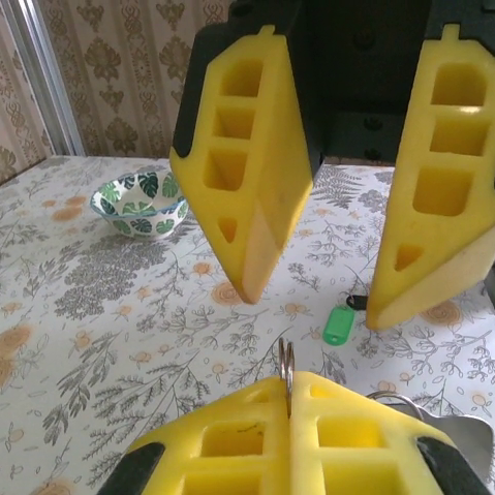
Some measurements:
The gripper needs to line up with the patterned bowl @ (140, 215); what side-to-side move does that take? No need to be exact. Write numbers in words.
Left: one hundred sixty millimetres.
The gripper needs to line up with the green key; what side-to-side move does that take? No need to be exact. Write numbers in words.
Right: fifty-two millimetres.
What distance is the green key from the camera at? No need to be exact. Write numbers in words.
Three hundred seventy-one millimetres.
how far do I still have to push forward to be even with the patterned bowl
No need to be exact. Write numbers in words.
Three hundred forty-two millimetres.
